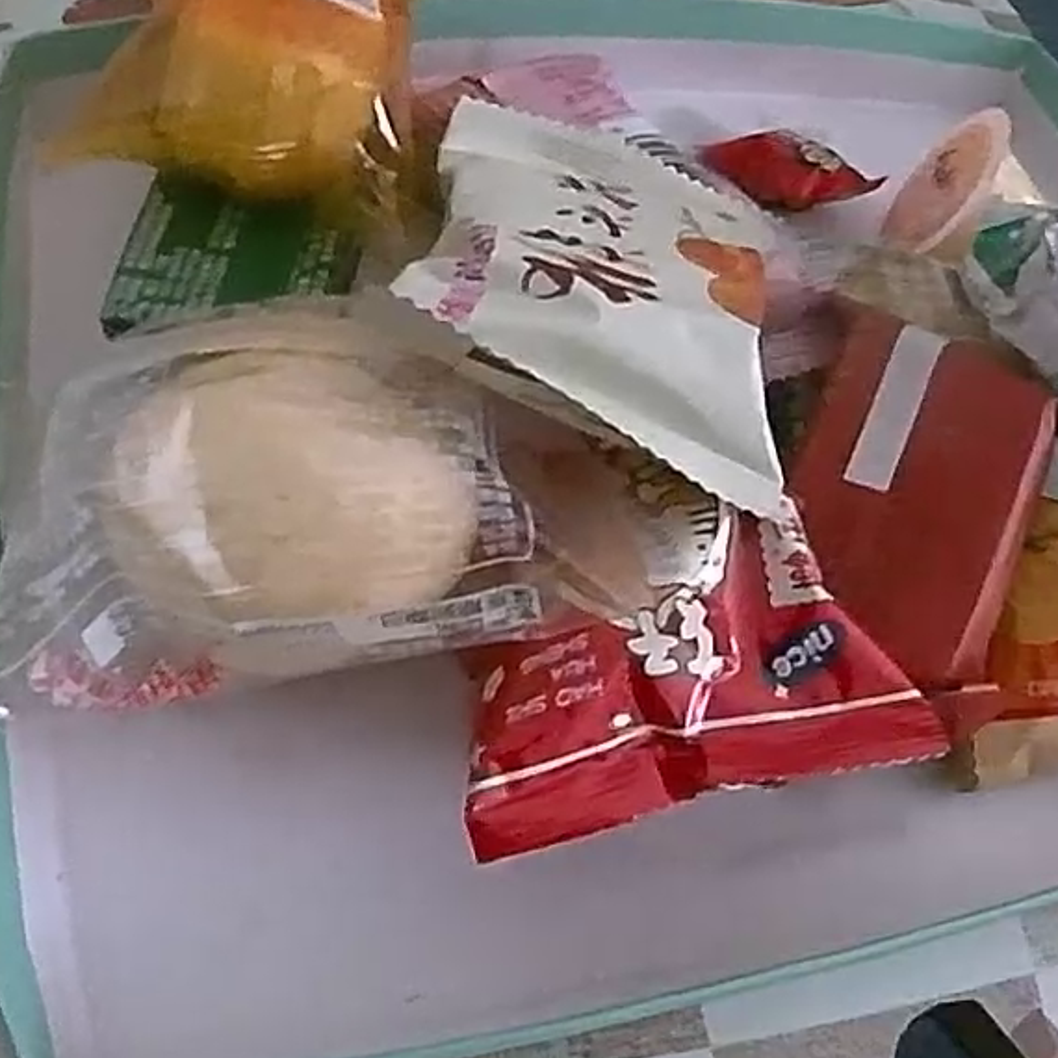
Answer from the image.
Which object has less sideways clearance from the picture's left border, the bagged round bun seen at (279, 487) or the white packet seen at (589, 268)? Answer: The bagged round bun
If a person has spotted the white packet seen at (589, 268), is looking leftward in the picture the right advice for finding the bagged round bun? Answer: Yes
